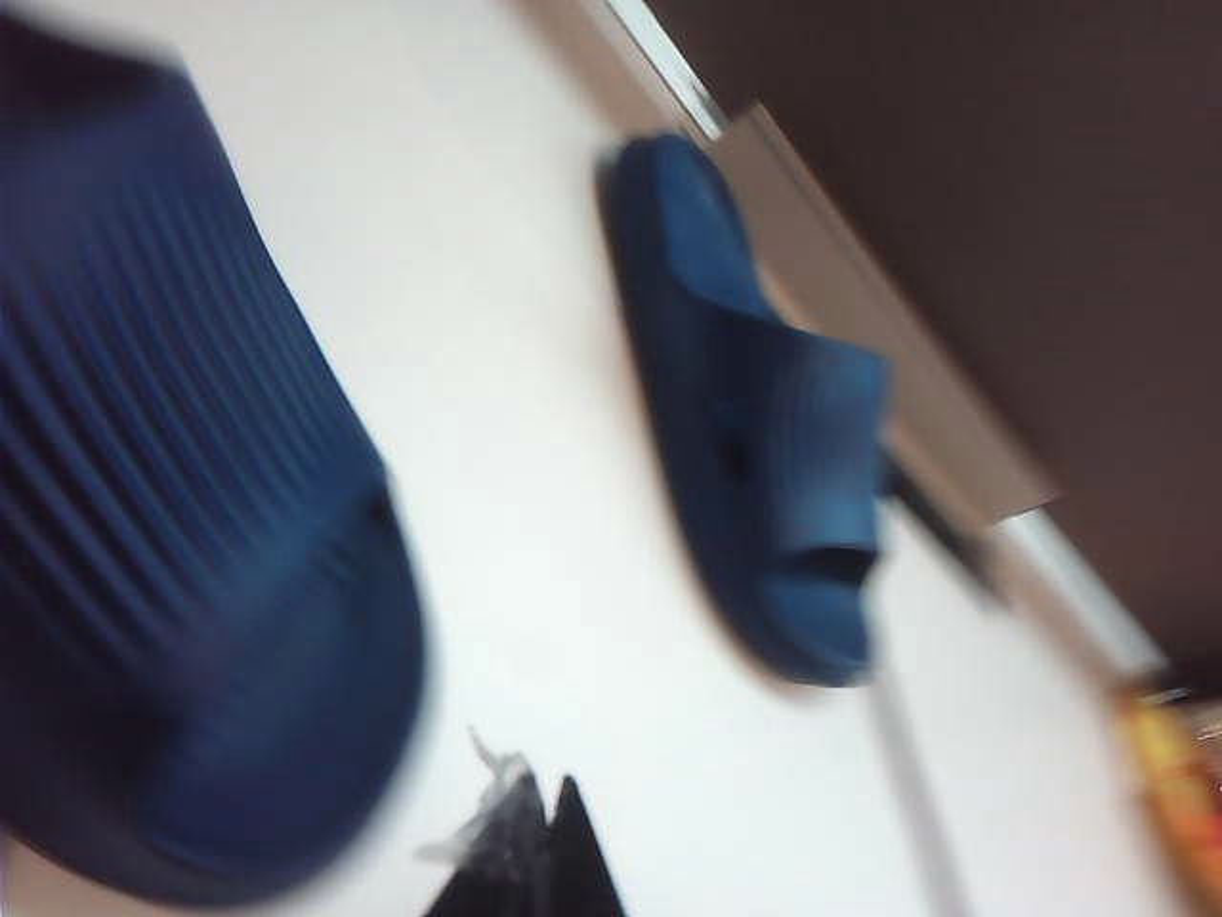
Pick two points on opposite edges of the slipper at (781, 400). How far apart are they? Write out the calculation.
Physical size ≈ 11.1 cm
Opposite edges: (654, 434), (885, 373)
Size in pixels = √((885 − 654)² + (434 − 373)²) = 239 px
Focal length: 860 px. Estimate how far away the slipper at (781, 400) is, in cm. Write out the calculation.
Distance = focal length × physical size / size in pixels = 860 × 11.1 / 239 = 39.9 cm
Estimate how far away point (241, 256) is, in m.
0.175
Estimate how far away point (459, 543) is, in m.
0.277
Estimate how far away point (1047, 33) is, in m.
0.488
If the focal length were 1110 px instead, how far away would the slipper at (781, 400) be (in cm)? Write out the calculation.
Distance = focal length × physical size / size in pixels = 1110 × 11.1 / 239 = 51.6 cm
